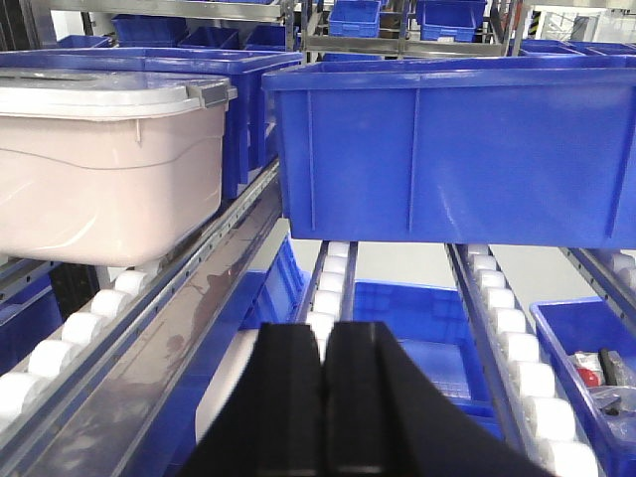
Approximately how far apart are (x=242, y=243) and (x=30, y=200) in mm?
173

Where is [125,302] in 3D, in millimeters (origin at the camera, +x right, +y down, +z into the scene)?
(-154, 66, 401)

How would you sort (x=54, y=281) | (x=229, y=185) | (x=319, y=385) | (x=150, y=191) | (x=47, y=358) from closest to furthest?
(x=319, y=385) → (x=47, y=358) → (x=150, y=191) → (x=229, y=185) → (x=54, y=281)

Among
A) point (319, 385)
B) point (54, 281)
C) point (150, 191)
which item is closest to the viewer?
point (319, 385)

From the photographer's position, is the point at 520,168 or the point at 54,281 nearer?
the point at 520,168

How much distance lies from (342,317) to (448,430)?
33.5 centimetres

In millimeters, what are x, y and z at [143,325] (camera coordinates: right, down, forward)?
(-142, 86, 408)

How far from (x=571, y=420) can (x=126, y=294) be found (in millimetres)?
329

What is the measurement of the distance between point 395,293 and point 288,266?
299 millimetres

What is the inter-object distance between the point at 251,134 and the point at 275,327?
0.583 meters

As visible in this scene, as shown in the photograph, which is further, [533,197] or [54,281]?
[54,281]

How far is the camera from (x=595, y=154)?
451mm

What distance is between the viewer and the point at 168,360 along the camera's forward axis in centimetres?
28.4

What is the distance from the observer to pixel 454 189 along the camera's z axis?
0.480 meters

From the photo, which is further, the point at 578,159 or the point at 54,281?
the point at 54,281

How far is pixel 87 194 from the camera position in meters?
0.389

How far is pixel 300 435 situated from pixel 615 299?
19.72 inches

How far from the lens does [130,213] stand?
399mm

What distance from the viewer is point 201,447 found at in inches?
2.91

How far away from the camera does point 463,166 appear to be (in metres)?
0.470

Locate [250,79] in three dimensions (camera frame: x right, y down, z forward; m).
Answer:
(-0.081, -0.173, 0.610)

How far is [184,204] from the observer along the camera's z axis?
1.474 ft

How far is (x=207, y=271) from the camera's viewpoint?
388 millimetres
